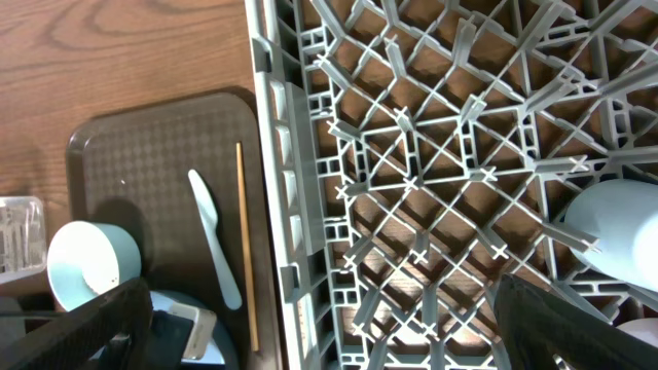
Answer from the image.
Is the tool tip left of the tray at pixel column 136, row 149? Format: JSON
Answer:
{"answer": false}
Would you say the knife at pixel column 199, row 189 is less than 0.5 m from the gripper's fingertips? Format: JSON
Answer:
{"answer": true}
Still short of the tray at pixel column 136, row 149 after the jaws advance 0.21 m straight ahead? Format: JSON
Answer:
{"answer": true}
